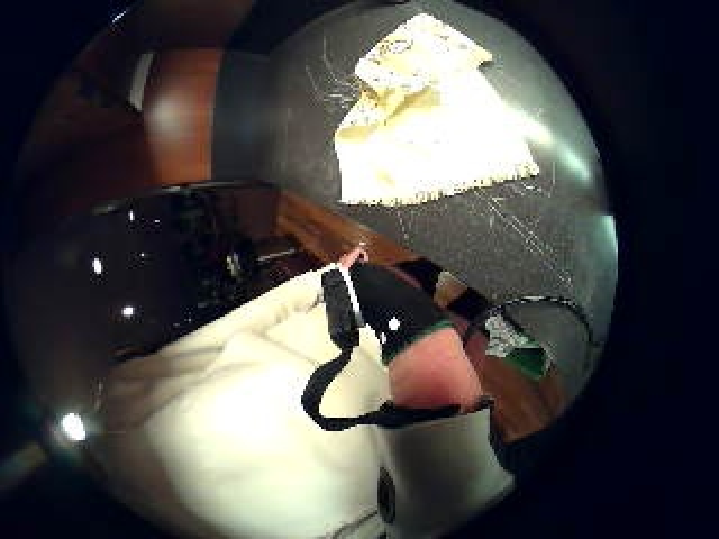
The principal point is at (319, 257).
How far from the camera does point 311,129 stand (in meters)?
0.397

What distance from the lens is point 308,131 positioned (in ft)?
1.331

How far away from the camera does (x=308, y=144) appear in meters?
0.422

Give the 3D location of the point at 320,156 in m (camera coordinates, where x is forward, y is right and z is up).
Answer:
(0.402, 0.003, 0.258)

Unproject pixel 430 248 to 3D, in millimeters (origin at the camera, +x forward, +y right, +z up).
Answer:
(260, 186, 16)

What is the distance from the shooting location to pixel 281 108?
472 millimetres

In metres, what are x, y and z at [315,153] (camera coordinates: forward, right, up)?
(0.412, -0.009, 0.272)

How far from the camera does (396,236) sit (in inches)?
12.10

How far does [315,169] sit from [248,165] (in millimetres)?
463

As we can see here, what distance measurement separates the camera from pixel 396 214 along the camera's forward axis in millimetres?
295

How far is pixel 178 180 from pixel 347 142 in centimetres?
72.5

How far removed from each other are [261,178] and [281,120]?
0.889ft

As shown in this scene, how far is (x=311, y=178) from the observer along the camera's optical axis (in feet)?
1.481

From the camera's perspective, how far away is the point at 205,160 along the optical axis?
0.606 metres

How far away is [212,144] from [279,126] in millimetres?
320

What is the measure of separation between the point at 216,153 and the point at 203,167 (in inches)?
3.36

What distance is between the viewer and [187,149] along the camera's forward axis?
1.748ft
